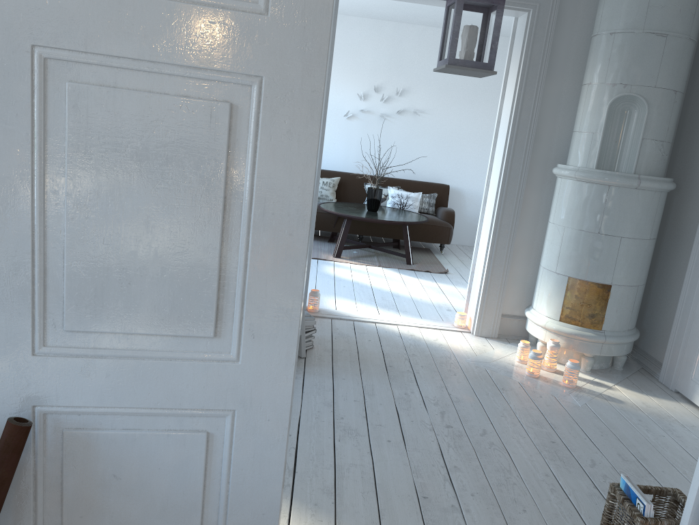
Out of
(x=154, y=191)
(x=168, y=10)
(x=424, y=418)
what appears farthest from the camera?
(x=424, y=418)

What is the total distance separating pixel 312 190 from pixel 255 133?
162mm

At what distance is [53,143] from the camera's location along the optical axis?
3.80ft

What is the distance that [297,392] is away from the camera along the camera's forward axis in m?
3.28

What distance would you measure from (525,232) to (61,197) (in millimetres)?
3795

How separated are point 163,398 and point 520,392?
276cm

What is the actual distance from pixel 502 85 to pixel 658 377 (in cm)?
234

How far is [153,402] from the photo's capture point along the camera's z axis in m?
1.32

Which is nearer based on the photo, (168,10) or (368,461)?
(168,10)

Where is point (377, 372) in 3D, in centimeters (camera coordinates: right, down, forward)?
(17, 60, 367)

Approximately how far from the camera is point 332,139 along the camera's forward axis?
8.16 metres

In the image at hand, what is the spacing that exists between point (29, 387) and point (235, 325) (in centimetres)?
44

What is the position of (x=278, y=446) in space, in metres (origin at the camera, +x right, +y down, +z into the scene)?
(-0.17, 0.40, 1.40)

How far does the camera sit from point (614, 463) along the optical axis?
9.59 feet

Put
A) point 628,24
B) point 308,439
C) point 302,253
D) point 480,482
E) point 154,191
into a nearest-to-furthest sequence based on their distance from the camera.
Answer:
1. point 154,191
2. point 302,253
3. point 480,482
4. point 308,439
5. point 628,24

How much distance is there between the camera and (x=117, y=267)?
1.23m

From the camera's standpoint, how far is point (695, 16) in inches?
144

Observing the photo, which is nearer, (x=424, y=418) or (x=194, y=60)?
(x=194, y=60)

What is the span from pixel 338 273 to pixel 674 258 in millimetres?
2987

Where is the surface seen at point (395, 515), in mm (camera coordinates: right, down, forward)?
(177, 926, 2324)

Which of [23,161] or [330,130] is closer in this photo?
[23,161]

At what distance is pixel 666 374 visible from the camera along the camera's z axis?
13.3 feet

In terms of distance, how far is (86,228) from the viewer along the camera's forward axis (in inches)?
47.3
